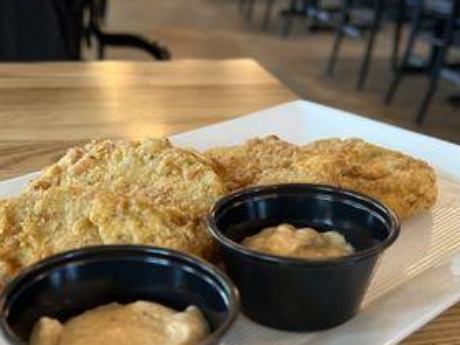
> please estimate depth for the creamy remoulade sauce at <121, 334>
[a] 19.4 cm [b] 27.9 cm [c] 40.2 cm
[b] 27.9 cm
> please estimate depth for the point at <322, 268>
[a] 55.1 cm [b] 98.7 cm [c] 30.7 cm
[c] 30.7 cm
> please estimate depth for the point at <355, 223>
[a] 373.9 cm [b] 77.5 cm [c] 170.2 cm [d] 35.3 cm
[d] 35.3 cm
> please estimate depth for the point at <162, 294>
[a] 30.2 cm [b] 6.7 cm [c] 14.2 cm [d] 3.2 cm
[a] 30.2 cm
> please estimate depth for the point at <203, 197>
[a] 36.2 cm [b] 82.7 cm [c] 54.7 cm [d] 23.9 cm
[a] 36.2 cm
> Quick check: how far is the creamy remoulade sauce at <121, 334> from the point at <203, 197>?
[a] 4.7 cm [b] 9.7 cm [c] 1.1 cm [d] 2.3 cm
[b] 9.7 cm
